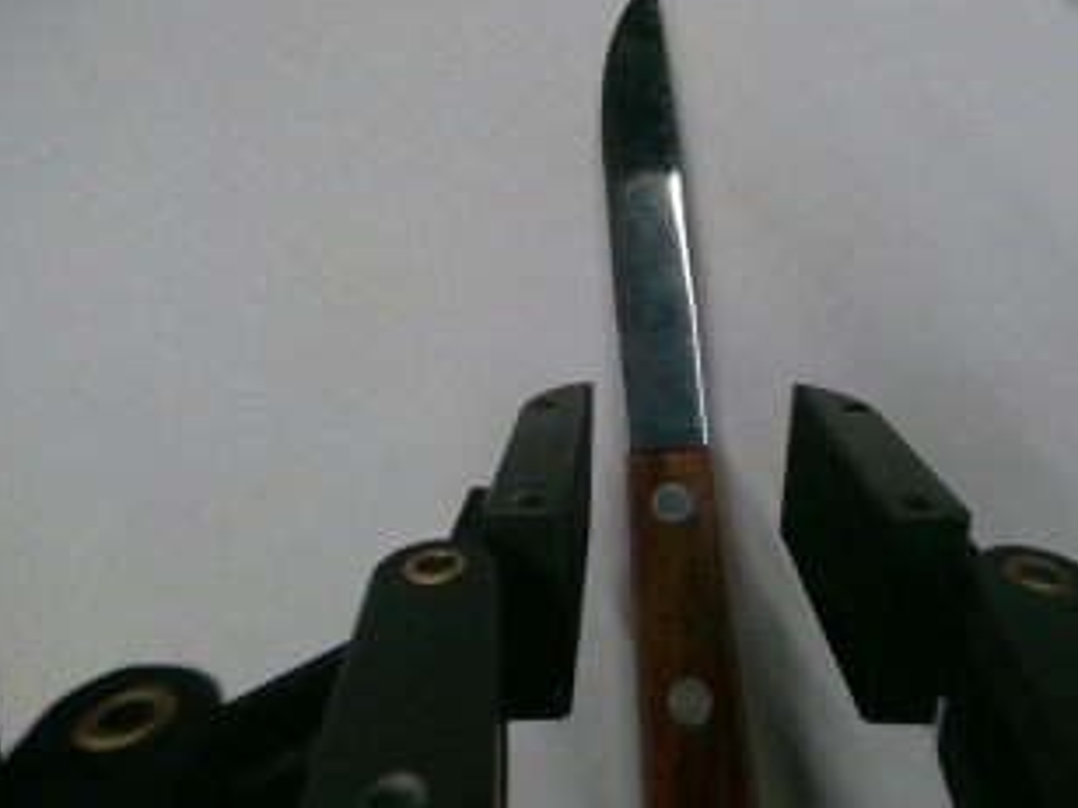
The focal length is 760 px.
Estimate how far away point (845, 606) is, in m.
0.08
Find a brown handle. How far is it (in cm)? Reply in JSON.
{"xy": [691, 697], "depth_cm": 10.3}
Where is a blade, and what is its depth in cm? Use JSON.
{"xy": [663, 421], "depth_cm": 12.2}
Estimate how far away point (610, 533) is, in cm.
12.0
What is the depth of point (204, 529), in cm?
12.6
